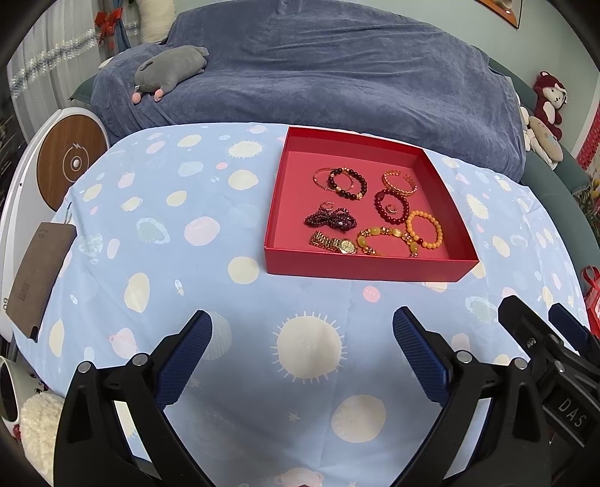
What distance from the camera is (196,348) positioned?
0.292ft

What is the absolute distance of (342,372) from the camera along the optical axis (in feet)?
0.611

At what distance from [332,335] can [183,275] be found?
17.1 centimetres

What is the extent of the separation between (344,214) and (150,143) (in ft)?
1.485

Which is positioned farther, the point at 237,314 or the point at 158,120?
the point at 158,120

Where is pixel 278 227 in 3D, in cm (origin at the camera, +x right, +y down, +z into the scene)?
(-2.6, -2.0, 28.0)

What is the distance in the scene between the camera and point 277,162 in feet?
1.193

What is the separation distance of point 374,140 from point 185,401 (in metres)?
0.440

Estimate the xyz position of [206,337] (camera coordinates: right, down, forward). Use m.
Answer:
(-0.047, 0.046, 0.101)

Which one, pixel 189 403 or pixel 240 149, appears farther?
pixel 240 149

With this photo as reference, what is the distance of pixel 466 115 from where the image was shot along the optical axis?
0.821 m

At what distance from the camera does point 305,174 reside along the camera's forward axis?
34.6cm

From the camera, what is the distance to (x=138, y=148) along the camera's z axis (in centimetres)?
39.5

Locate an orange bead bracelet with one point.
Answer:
[424, 229]

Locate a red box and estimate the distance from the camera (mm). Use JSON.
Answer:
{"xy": [365, 268], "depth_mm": 222}

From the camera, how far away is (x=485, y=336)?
20.2 cm

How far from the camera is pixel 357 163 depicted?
375mm

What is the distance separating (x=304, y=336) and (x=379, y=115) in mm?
860

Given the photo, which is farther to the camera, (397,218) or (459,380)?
(397,218)
